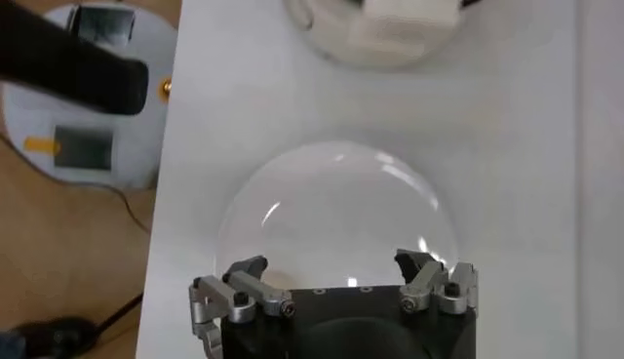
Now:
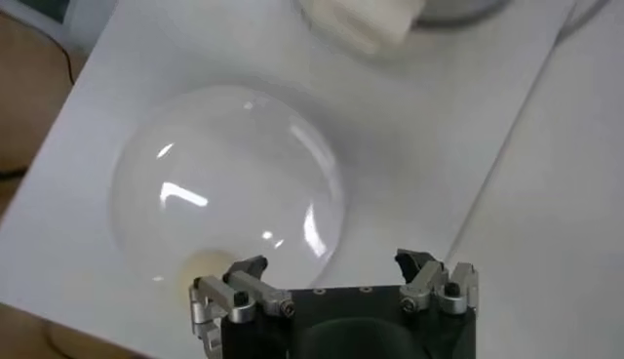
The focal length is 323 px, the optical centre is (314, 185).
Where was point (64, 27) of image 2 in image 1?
[113, 172]
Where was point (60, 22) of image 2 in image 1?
[109, 170]
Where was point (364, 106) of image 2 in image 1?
[422, 115]
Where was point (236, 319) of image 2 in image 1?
on the gripper
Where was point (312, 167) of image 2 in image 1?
[400, 194]
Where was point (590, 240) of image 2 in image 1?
out of view
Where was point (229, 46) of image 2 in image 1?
[275, 118]
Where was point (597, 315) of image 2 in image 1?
out of view
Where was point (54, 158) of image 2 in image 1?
[162, 290]
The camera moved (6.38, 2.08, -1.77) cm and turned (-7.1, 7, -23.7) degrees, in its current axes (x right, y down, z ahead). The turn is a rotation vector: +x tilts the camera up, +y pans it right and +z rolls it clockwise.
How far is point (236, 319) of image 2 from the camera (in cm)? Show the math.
Match in image 1: it moves with the camera, so can't triangulate
Estimated depth: about 14.2 cm
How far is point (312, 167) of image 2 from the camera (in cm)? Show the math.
Match in image 1: (400, 194)
Lens distortion: small
Without the rotation = (400, 194) rotated by (7.1, -7, 23.7) degrees = (357, 180)
Shift in x = 357 - 312 = 45 px
Pixels from centre = 357 - 314 = 43 px
Depth = (focal length * move right - pixels from centre * move ahead) / shift = (323 * 6.38 - 43 * (-1.77)) / 45 = (2060.74 - (-76.11)) / 45 = 2136.85 / 45 = 47.5 cm
